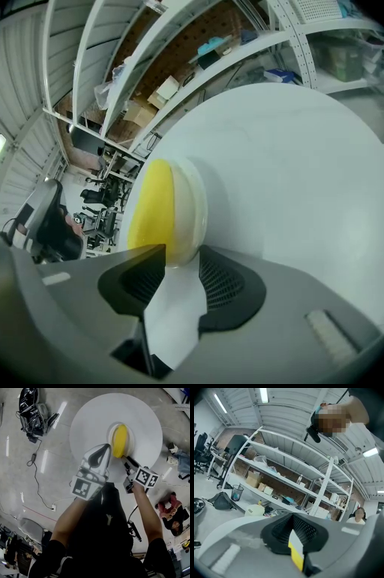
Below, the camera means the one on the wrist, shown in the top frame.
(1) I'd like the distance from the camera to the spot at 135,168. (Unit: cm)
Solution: 287.2 centimeters.
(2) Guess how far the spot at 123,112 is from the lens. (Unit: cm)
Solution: 131.4 centimeters.
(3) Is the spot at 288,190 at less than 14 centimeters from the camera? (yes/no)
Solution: Yes.
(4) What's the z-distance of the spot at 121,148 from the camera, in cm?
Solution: 131.6 centimeters.
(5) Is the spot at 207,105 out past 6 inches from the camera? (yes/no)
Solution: Yes.
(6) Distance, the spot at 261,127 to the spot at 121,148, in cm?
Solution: 165.9 centimeters.
